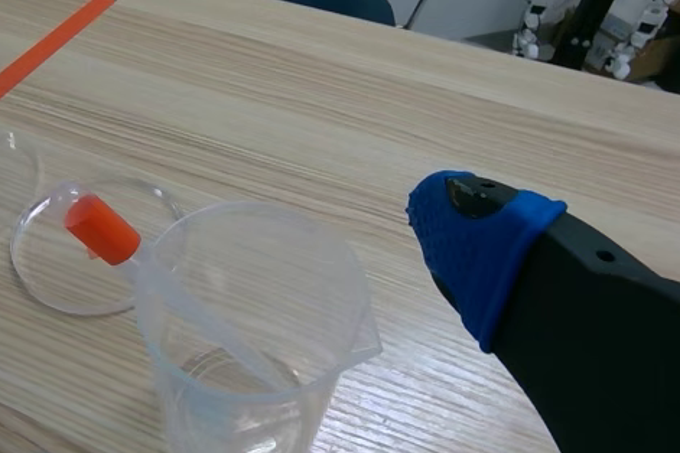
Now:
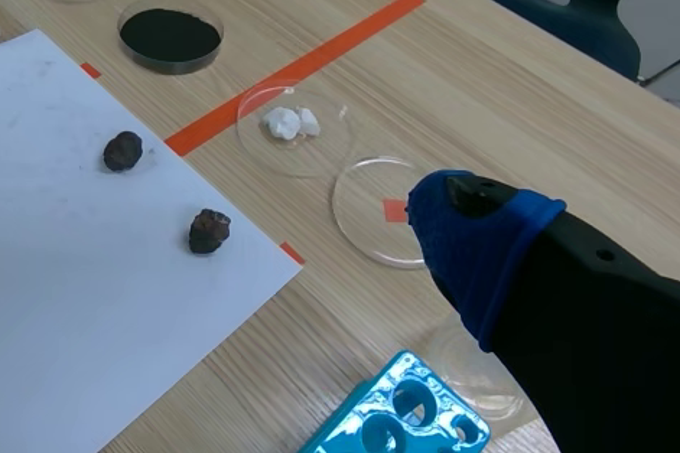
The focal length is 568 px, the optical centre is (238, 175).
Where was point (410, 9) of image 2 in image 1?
[100, 12]
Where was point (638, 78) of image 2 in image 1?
[397, 25]
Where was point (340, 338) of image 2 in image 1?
[38, 445]
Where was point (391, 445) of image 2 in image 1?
out of view
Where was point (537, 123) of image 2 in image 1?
[260, 87]
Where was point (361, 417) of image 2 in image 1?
out of view
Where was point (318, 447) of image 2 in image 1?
out of view
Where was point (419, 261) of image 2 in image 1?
[139, 295]
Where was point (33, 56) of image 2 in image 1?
out of view
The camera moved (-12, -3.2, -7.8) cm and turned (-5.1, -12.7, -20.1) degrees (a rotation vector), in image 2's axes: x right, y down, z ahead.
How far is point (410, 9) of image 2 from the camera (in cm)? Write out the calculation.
Same point in image 1: (100, 12)
Lens distortion: small
Corrected for the turn = (100, 12) rotated by (5.1, 12.7, 20.1) degrees = (297, -57)
Disparity in x = 297 - 410 = -113 px
Pixels from centre = 297 - 238 = 59 px
Depth = (focal length * move right - pixels from centre * move ahead) / disparity = (568 * (-12) - 59 * (-7.8)) / (-113) = (-6816 - (-460.2)) / (-113) = -6355.8 / (-113) = 56.2 cm
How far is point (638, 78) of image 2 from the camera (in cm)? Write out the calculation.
Same point in image 1: (397, 25)
Lens distortion: too large to triangulate
Depth by eye ≈ 105.7 cm
